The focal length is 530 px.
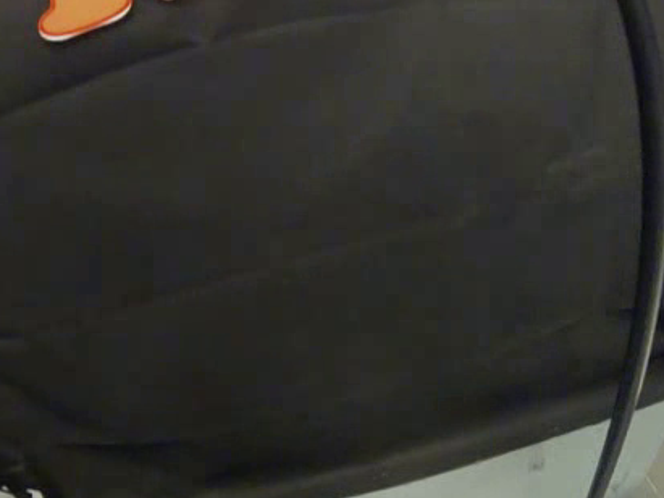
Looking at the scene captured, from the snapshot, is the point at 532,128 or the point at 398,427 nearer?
the point at 532,128

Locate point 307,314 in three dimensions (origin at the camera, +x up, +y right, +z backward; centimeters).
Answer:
(-12.2, -3.9, -84.4)

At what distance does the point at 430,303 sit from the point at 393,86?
16.59 inches

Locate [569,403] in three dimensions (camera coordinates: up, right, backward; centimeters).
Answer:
(-38.9, 59.4, -111.7)

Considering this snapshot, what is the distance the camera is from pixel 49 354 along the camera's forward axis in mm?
757

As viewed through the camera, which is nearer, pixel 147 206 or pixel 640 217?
pixel 147 206

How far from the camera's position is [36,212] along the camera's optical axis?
0.658m

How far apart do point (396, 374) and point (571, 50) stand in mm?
746

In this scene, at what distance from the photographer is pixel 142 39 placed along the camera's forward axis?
598 millimetres

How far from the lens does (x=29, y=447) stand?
826mm

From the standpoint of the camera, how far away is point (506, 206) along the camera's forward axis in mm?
842

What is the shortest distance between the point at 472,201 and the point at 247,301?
16.05 inches

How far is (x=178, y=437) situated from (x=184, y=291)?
0.359 m

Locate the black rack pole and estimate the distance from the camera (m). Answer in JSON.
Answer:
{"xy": [645, 249], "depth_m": 0.320}

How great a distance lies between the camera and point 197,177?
70.3 cm

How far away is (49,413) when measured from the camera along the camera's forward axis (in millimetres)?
807

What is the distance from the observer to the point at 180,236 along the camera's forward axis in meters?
0.734
